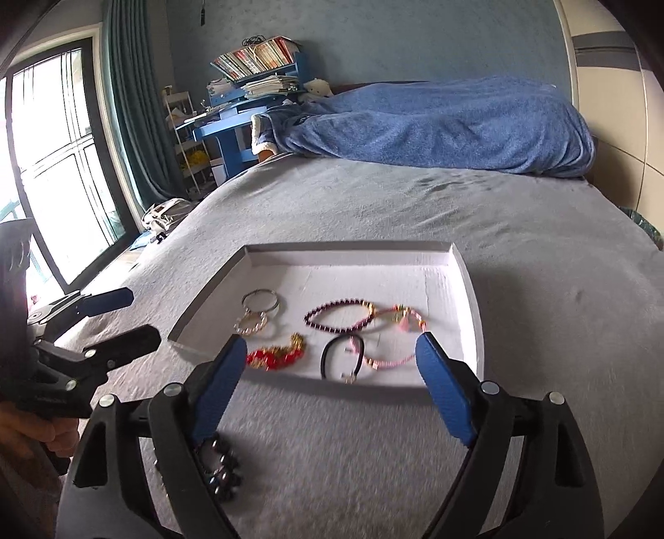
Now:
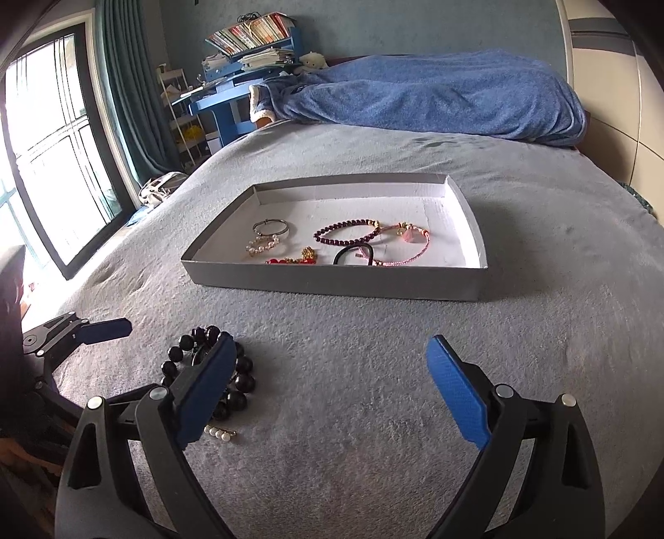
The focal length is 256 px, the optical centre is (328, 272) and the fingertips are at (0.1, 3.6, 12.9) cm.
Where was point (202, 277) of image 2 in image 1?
[189, 358]
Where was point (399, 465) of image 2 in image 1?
out of view
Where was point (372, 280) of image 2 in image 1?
[358, 390]
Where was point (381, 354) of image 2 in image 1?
[362, 465]
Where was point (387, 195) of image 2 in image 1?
[386, 264]
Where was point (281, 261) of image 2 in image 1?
[267, 352]
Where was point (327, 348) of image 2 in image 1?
[309, 454]
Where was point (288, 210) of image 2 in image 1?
[280, 277]
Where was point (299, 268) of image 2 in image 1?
[282, 377]
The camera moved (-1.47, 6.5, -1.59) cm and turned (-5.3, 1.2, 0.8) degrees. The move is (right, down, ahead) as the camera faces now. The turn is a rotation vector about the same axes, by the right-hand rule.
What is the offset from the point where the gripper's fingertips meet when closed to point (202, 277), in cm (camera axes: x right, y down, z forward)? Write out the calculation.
In image 1: (189, 358)
Lens distortion: too large to triangulate
Depth by eye ≈ 24.4 cm
Right of the camera ≈ -13.1 cm
Down from the camera ≈ 0.5 cm
Offset = (right, down, depth) − fingertips = (-13.1, 0.5, 24.4) − (0.1, 3.6, 12.9) = (-13.2, -3.1, 11.5) cm
Between the fingers? no
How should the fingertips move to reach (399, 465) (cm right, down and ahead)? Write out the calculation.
In image 1: out of view, so can't triangulate
Depth by eye ≈ 11.0 cm
Right of the camera ≈ 4.0 cm
Down from the camera ≈ 10.9 cm
Offset = (right, down, depth) − fingertips = (4.0, 10.9, 11.0) − (0.1, 3.6, 12.9) = (3.9, 7.3, -1.9) cm
Between the fingers? no
